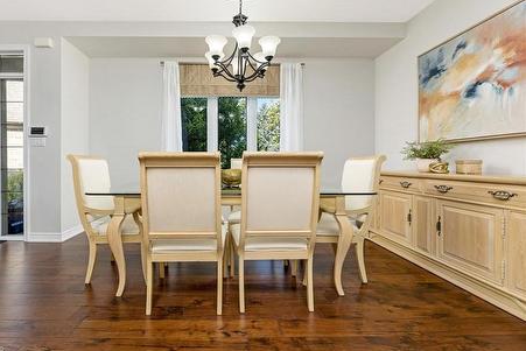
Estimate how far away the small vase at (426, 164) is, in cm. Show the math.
Endpoints: (415, 161), (437, 161)
Actual span ~ 19.4 cm
Span in pixels = 437 - 415 = 22 px
Focal length ~ 310 px
Distance = focal length * actual span / span in pixels = 310 * 19.4 / 22 = 273.4 cm
